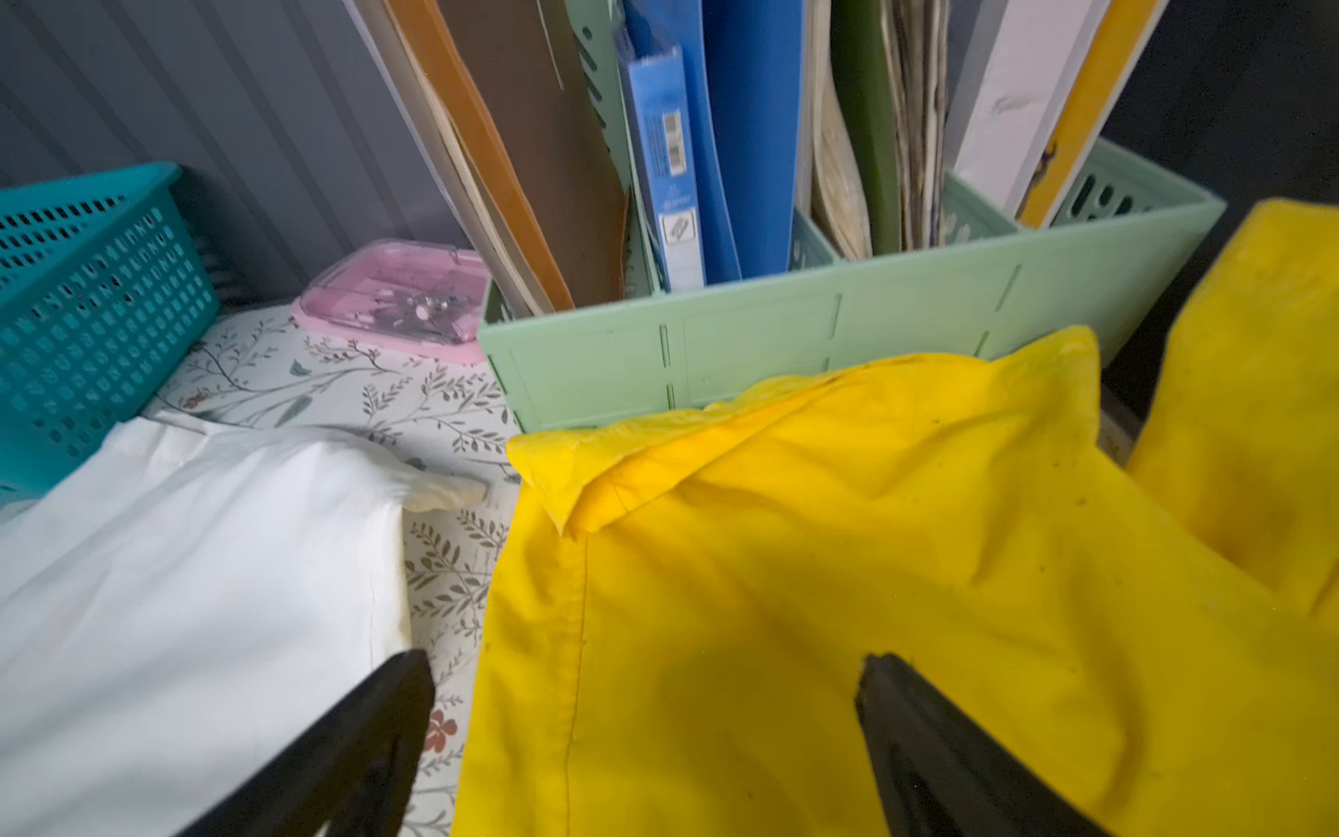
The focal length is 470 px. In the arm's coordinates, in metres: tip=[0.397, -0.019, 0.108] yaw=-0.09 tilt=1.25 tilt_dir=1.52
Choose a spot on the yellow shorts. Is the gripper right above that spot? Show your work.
Yellow shorts: at (797, 543)
Spot straight below the gripper: (684, 777)
Gap right in the picture: about 0.055 m
Gap up in the picture: about 0.080 m
Picture right, in the arm's axes = (cos(yaw), sin(yaw)) = (cos(-0.09), sin(-0.09)) = (0.996, -0.090)
Picture up, in the arm's axes = (-sin(yaw), cos(yaw)) = (0.090, 0.996)
Move = gap right * picture right + gap up * picture up = 0.055 * (0.996, -0.090) + 0.080 * (0.090, 0.996) = (0.062, 0.075) m
Goal = tip + move = (0.397, -0.019) + (0.062, 0.075) = (0.459, 0.056) m
Length of the move = sqrt(0.062^2 + 0.075^2) = 0.097 m
Lined up (within 0.02 m)? 0.097 >= 0.02, so no
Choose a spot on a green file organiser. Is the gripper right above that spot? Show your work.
Green file organiser: at (797, 333)
Spot straight below the gripper: (684, 777)
Gap right in the picture: about 0.063 m
Gap up in the picture: about 0.149 m
Picture right, in the arm's axes = (cos(yaw), sin(yaw)) = (cos(-0.09), sin(-0.09)) = (0.996, -0.090)
Picture up, in the arm's axes = (-sin(yaw), cos(yaw)) = (0.090, 0.996)
Move = gap right * picture right + gap up * picture up = 0.063 * (0.996, -0.090) + 0.149 * (0.090, 0.996) = (0.076, 0.143) m
Goal = tip + move = (0.397, -0.019) + (0.076, 0.143) = (0.473, 0.124) m
Length of the move = sqrt(0.076^2 + 0.143^2) = 0.162 m
Lined up (within 0.02 m)? 0.162 >= 0.02, so no
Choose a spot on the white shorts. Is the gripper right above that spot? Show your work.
White shorts: at (182, 566)
Spot straight below the gripper: (684, 777)
Gap right in the picture: about -0.265 m
Gap up in the picture: about 0.087 m
Picture right, in the arm's axes = (cos(yaw), sin(yaw)) = (cos(-0.09), sin(-0.09)) = (0.996, -0.090)
Picture up, in the arm's axes = (-sin(yaw), cos(yaw)) = (0.090, 0.996)
Move = gap right * picture right + gap up * picture up = -0.265 * (0.996, -0.090) + 0.087 * (0.090, 0.996) = (-0.256, 0.111) m
Goal = tip + move = (0.397, -0.019) + (-0.256, 0.111) = (0.141, 0.092) m
Length of the move = sqrt((-0.256)^2 + 0.111^2) = 0.279 m
Lined up (within 0.02 m)? 0.279 >= 0.02, so no
